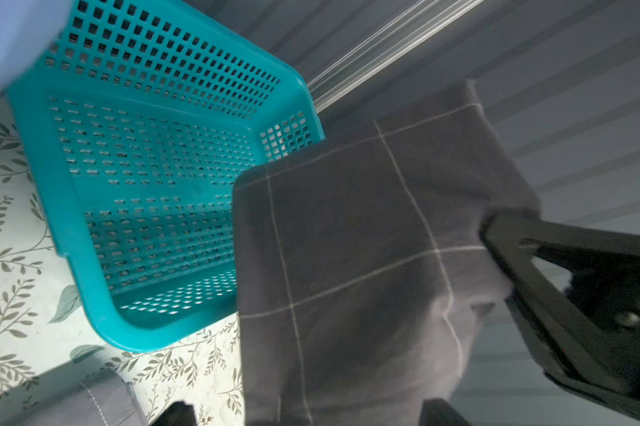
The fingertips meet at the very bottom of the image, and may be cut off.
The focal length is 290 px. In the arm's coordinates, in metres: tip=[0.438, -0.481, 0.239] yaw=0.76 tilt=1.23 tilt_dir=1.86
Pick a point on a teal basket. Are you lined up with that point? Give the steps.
Teal basket: pixel (154, 104)
Going straight down, the gripper lands at: (87, 421)
Gap right in the picture ~ -0.028 m (as if seen from straight overhead; perspective puts the point's pixel right of the landing spot)
Gap up in the picture ~ 0.298 m
Picture right, in the arm's axes = (cos(yaw), sin(yaw)) = (cos(0.76), sin(0.76)) = (0.725, 0.689)
Picture up, in the arm's axes = (-sin(yaw), cos(yaw)) = (-0.689, 0.725)
Move = gap right * picture right + gap up * picture up = -0.028 * (0.725, 0.689) + 0.298 * (-0.689, 0.725) = (-0.226, 0.197) m
New position = tip + move = (0.438, -0.481) + (-0.226, 0.197) = (0.212, -0.284) m
Length of the move = sqrt((-0.226)**2 + 0.197**2) = 0.300 m
Lined up (within 0.02 m)? 0.300 >= 0.02, so no
